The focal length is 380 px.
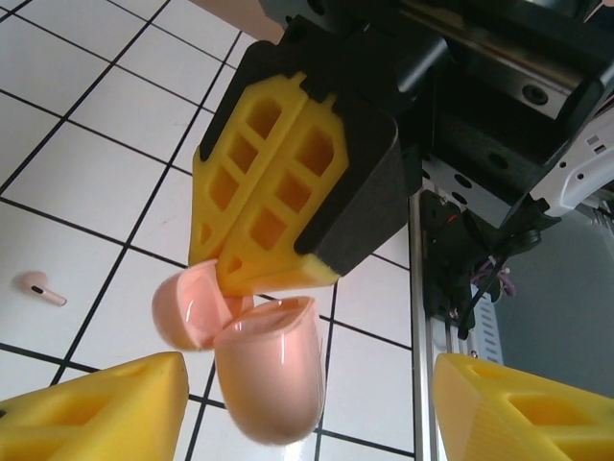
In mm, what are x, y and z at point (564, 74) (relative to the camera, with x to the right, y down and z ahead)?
(54, -33, 78)

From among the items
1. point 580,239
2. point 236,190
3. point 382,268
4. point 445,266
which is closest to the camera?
point 236,190

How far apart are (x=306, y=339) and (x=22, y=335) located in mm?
256

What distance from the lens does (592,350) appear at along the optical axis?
533 mm

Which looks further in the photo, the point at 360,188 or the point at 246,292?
the point at 246,292

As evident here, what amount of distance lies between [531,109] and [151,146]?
36.0 cm

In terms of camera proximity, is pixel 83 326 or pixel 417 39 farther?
pixel 83 326

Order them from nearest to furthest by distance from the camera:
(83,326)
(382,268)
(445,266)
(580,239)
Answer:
(83,326) < (382,268) < (445,266) < (580,239)

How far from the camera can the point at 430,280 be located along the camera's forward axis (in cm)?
45.7

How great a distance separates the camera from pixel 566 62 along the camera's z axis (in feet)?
0.26

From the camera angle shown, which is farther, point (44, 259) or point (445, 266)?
point (445, 266)

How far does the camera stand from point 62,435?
5.8cm

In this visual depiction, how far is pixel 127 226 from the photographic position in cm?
32.6

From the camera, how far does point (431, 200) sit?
54.2 centimetres

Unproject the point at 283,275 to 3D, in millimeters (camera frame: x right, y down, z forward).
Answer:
(-6, 11, 101)

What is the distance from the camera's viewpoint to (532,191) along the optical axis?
0.37m

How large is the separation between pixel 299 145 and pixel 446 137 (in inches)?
1.85

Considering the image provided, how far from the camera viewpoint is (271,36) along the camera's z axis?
0.60m

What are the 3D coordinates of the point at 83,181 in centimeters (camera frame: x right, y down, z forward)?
(-19.2, -4.5, 32.8)

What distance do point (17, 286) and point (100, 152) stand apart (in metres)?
0.14

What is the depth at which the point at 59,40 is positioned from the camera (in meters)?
0.39

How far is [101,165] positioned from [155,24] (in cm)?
24.0

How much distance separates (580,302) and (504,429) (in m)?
0.67
